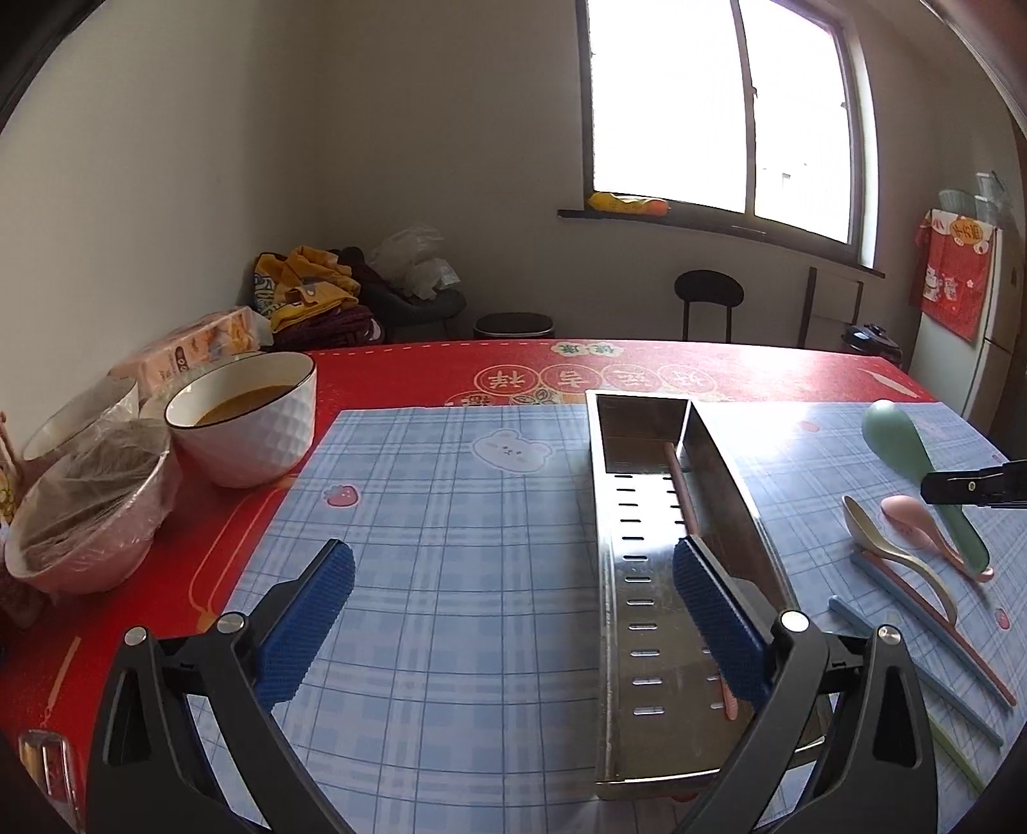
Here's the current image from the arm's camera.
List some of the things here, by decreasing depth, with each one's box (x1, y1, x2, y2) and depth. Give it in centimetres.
- black chair: [674, 269, 745, 343], 112.5 cm
- black round stool: [474, 312, 554, 339], 111.0 cm
- yellow cloth: [255, 246, 360, 332], 79.1 cm
- white bowl: [165, 352, 316, 488], 25.0 cm
- chopstick: [663, 441, 739, 721], 24.2 cm
- metal cutlery tray: [587, 391, 831, 799], 12.4 cm

